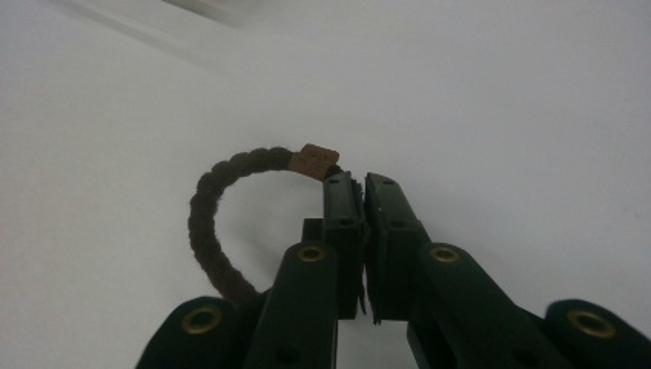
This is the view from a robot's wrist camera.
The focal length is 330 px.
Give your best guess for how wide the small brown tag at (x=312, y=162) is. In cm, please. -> approximately 1.1 cm
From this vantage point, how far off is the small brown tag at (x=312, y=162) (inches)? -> approximately 3.9 in
